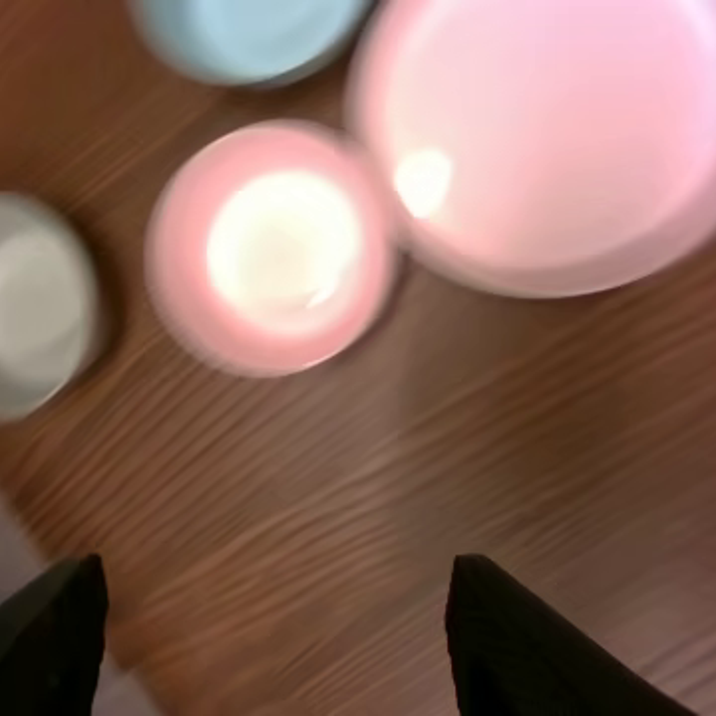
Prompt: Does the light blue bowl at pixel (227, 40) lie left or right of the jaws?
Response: Left

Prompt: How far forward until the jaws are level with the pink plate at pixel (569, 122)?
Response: Roughly 26.4 cm

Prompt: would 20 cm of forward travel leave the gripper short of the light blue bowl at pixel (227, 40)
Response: Yep

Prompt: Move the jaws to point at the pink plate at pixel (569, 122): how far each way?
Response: Right: 14.8 cm and up: 4.5 cm

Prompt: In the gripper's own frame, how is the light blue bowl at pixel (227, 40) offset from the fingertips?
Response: Left: 2.3 cm, up: 8.2 cm and forward: 32.3 cm

